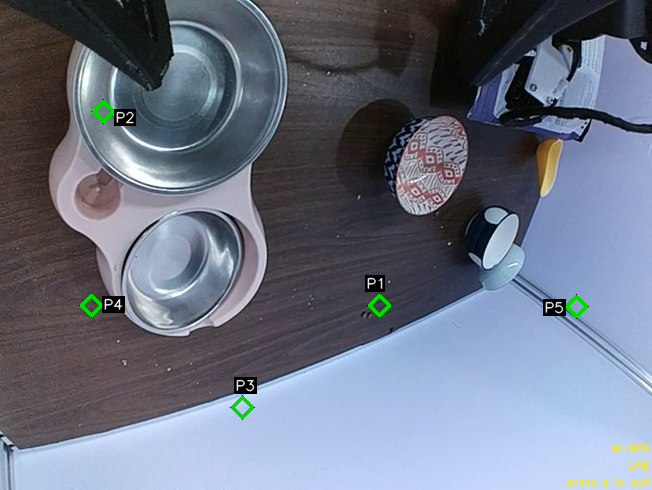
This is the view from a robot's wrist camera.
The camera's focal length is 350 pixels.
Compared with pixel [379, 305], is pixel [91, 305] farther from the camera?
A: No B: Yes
A: No
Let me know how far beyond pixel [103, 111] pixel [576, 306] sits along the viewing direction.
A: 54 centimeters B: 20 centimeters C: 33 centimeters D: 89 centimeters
A: 54 centimeters
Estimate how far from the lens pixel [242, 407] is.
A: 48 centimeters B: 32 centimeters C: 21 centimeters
A: 48 centimeters
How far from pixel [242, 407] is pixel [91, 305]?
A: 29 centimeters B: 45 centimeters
A: 29 centimeters
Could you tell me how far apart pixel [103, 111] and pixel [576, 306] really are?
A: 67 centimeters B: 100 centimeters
B: 100 centimeters
